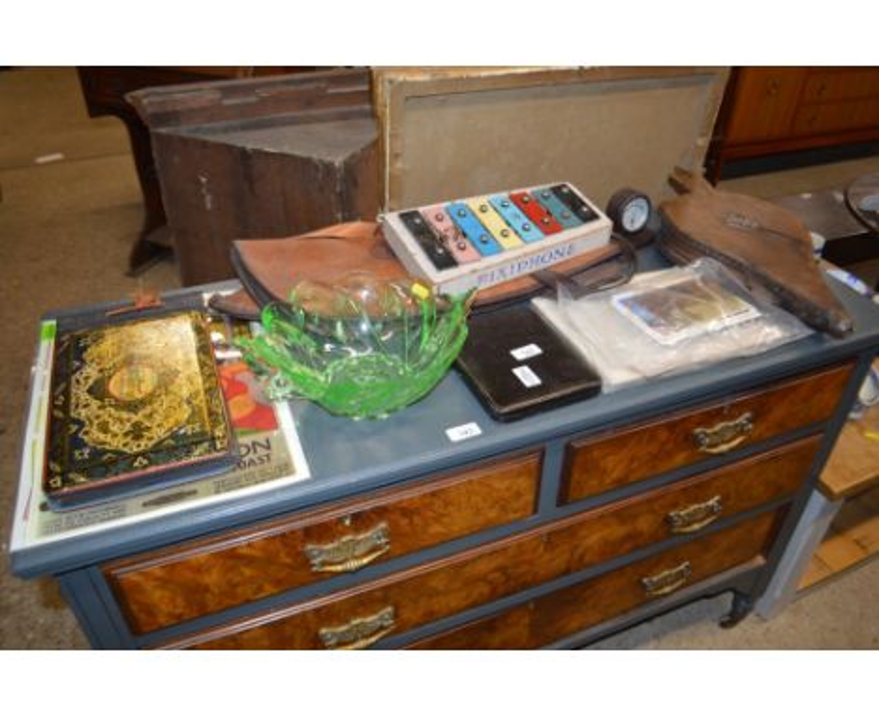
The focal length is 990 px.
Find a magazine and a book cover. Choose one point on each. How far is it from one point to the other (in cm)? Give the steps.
Magazine: at (246, 476), depth ≈ 105.7 cm
Book cover: at (134, 408), depth ≈ 107.8 cm
Offset in the image plane ≈ 14.5 cm
Depth offset = 107.8 - 105.7 = 2.1 cm
Total distance = √(offset in the image plane² + depth offset²) = √(14.5² + 2.1²) = 14.7 cm
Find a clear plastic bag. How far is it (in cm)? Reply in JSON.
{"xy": [669, 322], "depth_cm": 122.2}
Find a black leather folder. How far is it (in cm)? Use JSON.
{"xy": [523, 363], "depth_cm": 117.6}
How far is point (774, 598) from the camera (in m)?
1.685
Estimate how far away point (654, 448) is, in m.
1.257
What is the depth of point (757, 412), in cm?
130.9
